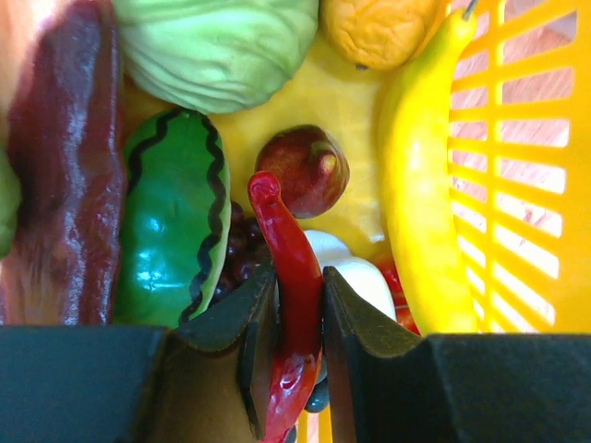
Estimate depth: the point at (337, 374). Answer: 3.2 inches
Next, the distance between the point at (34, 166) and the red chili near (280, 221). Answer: 3.5 inches
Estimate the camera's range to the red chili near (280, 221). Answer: 4.6 inches
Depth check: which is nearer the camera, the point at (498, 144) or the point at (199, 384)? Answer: The point at (199, 384)
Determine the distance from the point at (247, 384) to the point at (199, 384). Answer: 0.9 inches
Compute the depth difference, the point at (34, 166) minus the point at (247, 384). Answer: 2.2 inches
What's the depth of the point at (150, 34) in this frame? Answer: 5.3 inches
